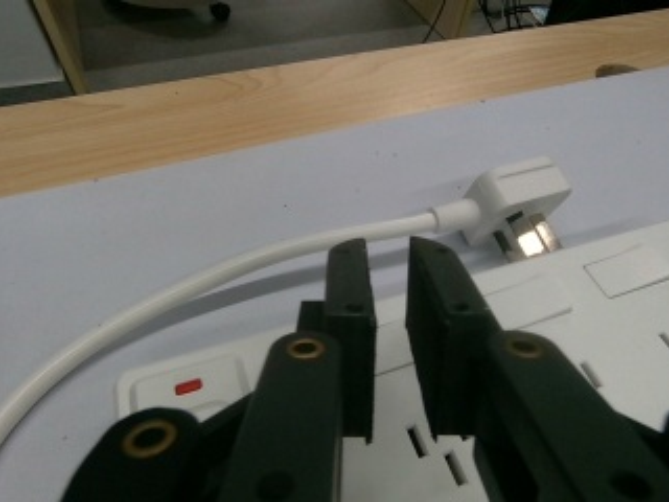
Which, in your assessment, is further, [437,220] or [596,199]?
[596,199]

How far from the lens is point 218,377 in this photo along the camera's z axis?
122 millimetres

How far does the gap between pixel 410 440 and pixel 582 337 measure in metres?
0.064

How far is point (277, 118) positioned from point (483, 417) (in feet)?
0.739

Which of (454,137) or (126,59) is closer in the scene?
(454,137)

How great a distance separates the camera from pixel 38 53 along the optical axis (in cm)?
111.0

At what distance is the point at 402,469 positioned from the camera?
112 millimetres

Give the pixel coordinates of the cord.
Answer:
(159, 304)

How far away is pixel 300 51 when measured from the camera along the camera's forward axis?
146.8 centimetres

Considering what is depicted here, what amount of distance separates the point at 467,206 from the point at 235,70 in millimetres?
1367

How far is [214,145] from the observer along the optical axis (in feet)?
0.814

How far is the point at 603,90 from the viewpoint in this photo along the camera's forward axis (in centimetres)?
26.6

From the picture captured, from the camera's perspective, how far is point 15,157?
0.232 meters

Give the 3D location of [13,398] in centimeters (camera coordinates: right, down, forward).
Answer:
(-9.5, 4.4, 13.5)

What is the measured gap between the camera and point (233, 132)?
255 millimetres

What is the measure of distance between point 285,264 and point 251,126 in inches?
4.58

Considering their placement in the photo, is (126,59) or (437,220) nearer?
(437,220)

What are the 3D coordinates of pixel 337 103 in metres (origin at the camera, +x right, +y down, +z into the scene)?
(0.002, -0.090, 0.278)
